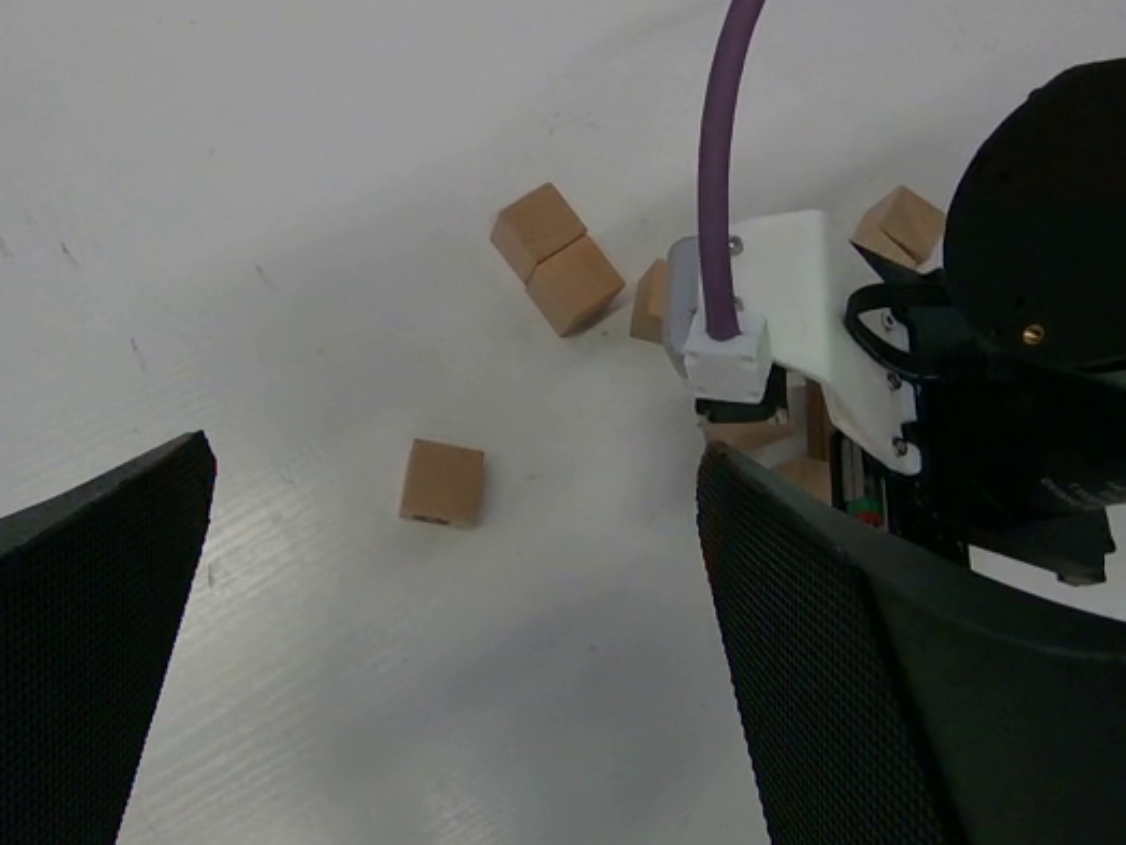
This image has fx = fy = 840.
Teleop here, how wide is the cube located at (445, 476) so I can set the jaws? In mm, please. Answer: 32mm
